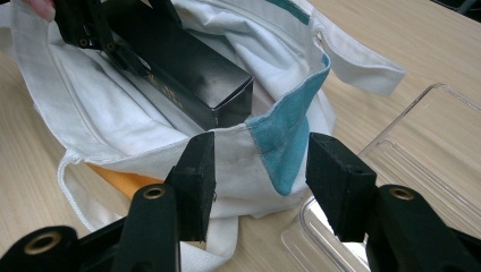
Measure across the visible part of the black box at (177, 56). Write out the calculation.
True size ≈ 6.1 cm
Opposite edges: (156, 87), (192, 36)
Size in the image = √((192 - 156)² + (87 - 36)²) = 62 px
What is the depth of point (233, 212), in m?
0.181
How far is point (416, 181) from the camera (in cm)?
22.3
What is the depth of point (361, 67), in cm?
18.2
